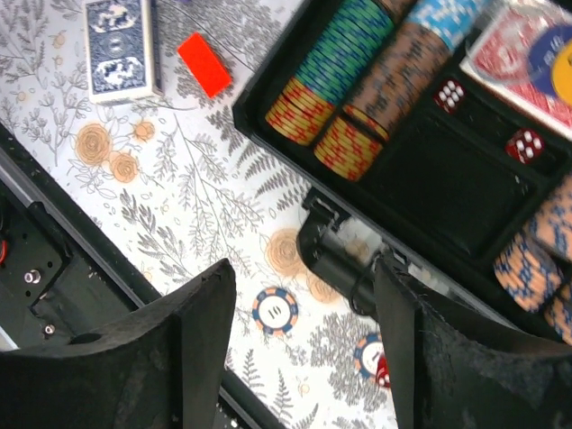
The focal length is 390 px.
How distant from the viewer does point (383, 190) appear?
0.931 ft

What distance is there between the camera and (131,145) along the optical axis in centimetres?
36.8

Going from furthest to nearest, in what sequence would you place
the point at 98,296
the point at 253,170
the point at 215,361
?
the point at 98,296 → the point at 253,170 → the point at 215,361

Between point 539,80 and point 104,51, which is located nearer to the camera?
point 539,80

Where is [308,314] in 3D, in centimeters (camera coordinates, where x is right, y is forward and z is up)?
(1.9, 32.6, -8.5)

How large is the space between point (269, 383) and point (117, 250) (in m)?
0.189

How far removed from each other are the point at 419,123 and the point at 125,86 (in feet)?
0.820

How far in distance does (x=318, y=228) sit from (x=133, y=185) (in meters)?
0.187

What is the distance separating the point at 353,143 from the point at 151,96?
0.195 m

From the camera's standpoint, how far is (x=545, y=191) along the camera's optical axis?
0.834ft

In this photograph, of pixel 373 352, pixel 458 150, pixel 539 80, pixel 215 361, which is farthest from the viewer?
pixel 373 352

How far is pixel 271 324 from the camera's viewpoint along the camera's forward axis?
332mm

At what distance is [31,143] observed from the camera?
15.70 inches

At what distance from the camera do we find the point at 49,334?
39.2 cm

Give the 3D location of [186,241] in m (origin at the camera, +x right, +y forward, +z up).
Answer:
(-0.089, 0.355, -0.025)

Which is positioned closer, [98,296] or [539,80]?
[539,80]

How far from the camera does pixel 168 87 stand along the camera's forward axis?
35.7 centimetres

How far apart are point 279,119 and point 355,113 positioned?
5.4 cm

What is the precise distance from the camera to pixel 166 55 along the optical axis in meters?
0.356

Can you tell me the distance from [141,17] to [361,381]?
14.15 inches

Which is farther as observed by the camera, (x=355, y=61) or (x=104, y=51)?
(x=104, y=51)

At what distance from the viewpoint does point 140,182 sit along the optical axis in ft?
1.202

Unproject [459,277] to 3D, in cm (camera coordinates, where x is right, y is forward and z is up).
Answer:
(11.7, 25.4, -4.2)
